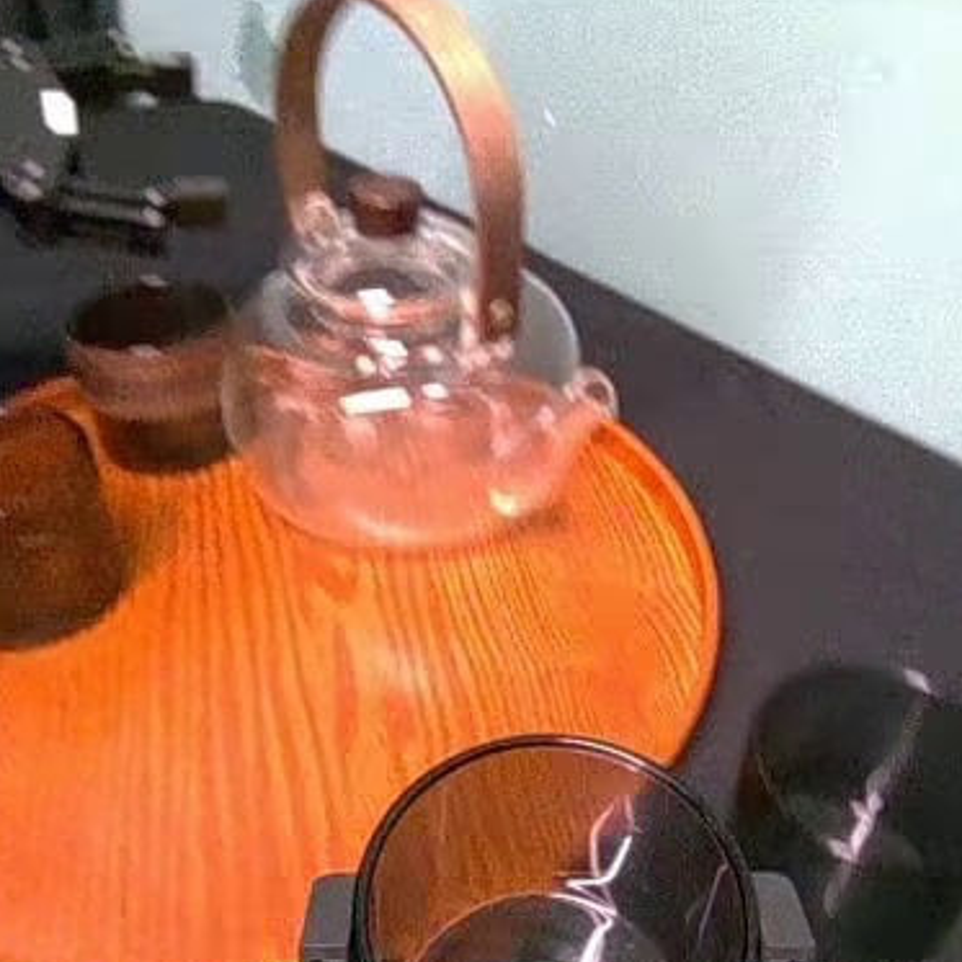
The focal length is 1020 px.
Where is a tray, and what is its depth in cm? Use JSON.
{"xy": [88, 821], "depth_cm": 30.3}
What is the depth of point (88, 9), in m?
0.982
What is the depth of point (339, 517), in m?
0.378
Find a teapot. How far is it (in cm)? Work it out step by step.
Pixel: (416, 406)
Opposite edges: (283, 42), (469, 540)
Size in pixels = √((469 - 283)² + (540 - 42)²) = 532 px
Physical size ≈ 18.8 cm
Distance = focal length × physical size / size in pixels = 1020 × 18.8 / 532 = 36.0 cm
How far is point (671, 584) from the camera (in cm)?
38.5
